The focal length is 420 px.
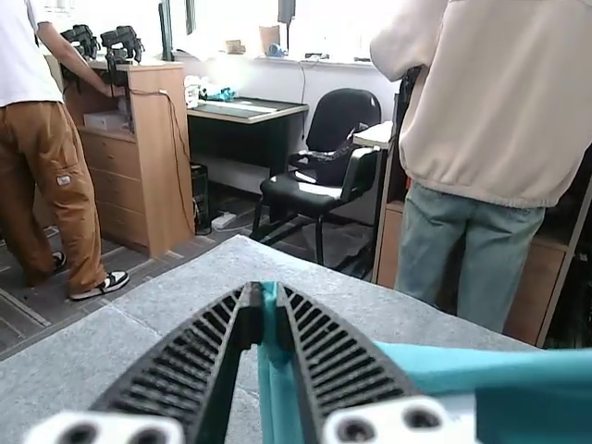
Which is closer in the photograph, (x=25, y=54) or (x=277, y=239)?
(x=25, y=54)

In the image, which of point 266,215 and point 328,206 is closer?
point 328,206

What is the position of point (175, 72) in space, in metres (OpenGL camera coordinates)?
(-0.581, 0.768, -2.219)

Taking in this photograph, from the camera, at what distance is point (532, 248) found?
3.979 feet

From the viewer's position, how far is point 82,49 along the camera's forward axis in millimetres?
2180

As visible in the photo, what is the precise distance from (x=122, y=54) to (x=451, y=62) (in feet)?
5.884

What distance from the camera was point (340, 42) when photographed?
7.933ft

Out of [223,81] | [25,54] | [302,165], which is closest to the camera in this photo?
[25,54]

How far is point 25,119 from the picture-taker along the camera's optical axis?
63.45 inches

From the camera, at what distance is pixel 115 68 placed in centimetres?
205.0

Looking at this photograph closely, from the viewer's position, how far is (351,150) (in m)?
2.125

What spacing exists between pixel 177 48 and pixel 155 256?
1.495 m

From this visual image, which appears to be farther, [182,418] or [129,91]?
[129,91]

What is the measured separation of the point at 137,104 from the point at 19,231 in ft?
2.619

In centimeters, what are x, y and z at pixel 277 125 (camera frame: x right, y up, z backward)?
(-5.5, 58.4, -263.0)

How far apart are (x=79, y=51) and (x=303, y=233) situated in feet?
5.132

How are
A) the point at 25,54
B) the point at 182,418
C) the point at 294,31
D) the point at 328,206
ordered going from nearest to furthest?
the point at 182,418 < the point at 25,54 < the point at 328,206 < the point at 294,31

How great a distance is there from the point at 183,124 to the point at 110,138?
38.9 cm

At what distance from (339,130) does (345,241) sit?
652 millimetres

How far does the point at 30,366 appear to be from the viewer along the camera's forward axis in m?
0.522

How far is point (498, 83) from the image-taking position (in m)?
0.889

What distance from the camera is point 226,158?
2.926m

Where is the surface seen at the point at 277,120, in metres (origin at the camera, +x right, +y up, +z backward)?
(-0.049, 0.611, -2.620)
